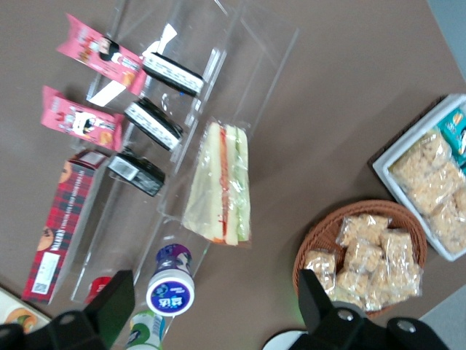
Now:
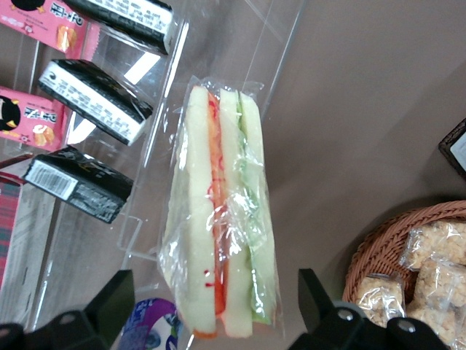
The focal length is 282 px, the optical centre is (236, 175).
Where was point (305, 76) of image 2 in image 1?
[278, 109]
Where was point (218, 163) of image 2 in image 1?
[224, 166]
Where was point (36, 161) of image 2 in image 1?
[116, 157]
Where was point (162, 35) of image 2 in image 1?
[196, 92]
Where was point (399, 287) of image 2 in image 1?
[333, 258]
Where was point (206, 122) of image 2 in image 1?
[219, 144]
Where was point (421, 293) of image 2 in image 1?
[347, 262]
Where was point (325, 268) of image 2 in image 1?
[286, 243]
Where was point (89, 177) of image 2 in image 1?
[143, 168]
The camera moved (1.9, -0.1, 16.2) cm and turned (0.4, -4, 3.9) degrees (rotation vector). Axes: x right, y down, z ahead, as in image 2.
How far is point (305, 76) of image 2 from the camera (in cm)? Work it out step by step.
In image 1: (278, 109)
Lens distortion: small
Without the rotation = (278, 109) rotated by (-0.4, 4, -3.9) degrees = (294, 107)
Disparity in y = 107 - 76 = 31 px
Pixels from centre = 107 - 175 = -68 px
Depth = (focal length * move down - pixels from centre * move ahead) / disparity = (282 * (-0.1) - (-68) * 16.2) / 31 = (-28.2 - (-1101.6)) / 31 = 1073.4 / 31 = 34.6 cm
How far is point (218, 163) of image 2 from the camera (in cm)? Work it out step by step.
In image 1: (224, 166)
Lens distortion: small
Without the rotation = (224, 166) rotated by (-0.4, 4, -3.9) degrees = (243, 168)
Disparity in x = 243 - 218 = 25 px
Pixels from centre = 243 - 236 = 7 px
Depth = (focal length * move right - pixels from centre * move ahead) / disparity = (282 * 1.9 - 7 * 16.2) / 25 = (535.8 - 113.4) / 25 = 422.4 / 25 = 16.9 cm
